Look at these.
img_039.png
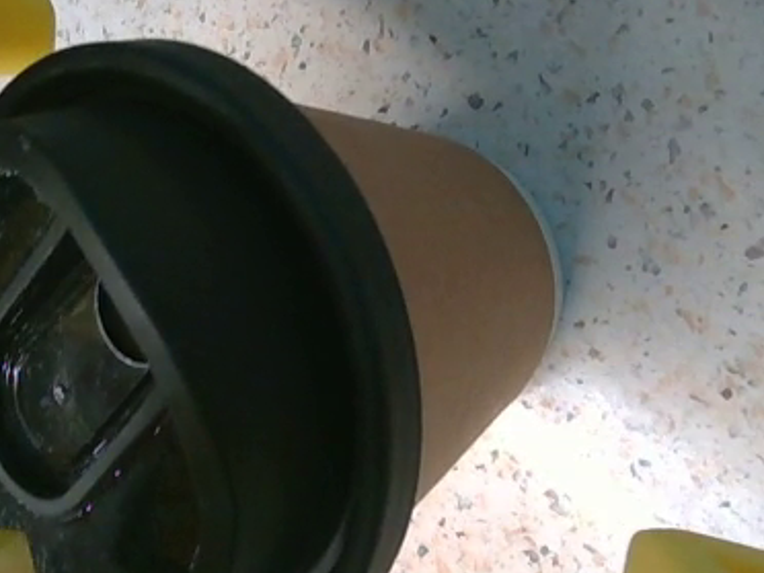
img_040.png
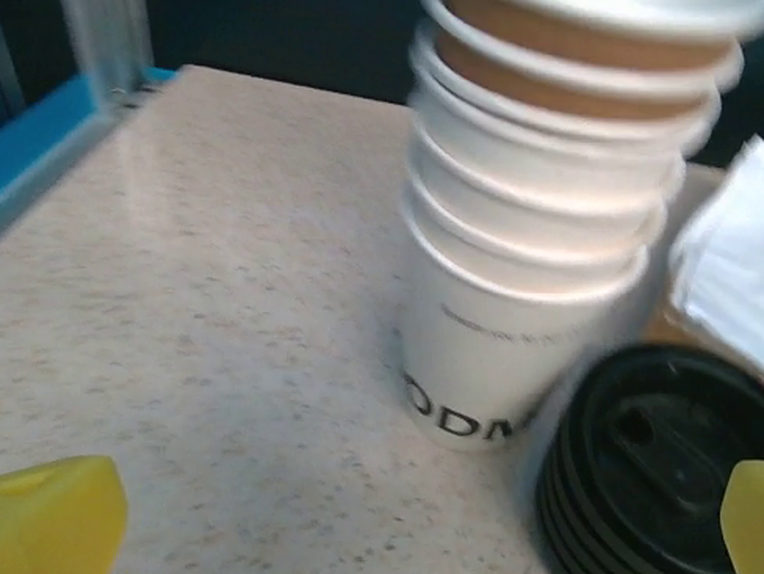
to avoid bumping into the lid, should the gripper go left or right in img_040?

left

